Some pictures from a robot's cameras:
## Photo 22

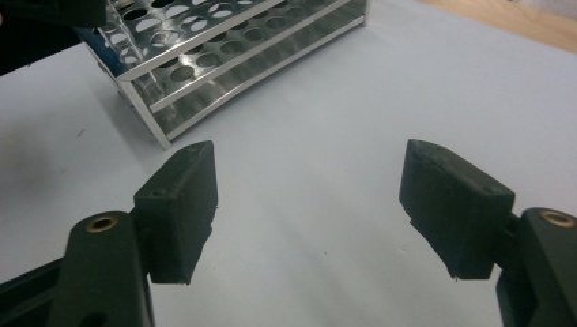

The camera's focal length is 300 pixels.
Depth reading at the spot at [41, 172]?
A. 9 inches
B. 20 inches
A.
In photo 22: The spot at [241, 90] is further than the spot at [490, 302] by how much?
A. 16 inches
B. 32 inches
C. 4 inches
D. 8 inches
C.
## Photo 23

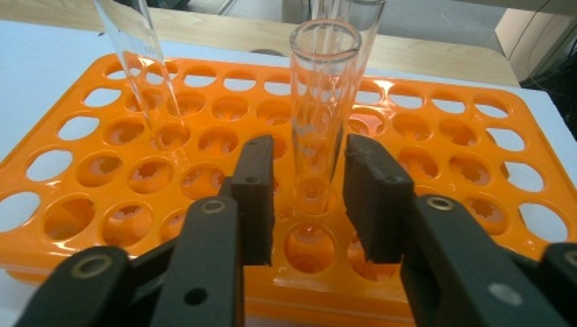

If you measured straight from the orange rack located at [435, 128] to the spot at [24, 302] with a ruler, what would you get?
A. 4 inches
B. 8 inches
B.
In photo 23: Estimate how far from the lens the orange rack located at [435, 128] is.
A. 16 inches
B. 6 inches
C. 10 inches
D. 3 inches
B.
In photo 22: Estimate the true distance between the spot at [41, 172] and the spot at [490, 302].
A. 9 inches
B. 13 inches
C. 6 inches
B.
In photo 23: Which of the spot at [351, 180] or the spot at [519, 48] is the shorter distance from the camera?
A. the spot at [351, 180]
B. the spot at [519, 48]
A.
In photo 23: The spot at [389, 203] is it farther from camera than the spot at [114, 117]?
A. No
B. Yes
A.
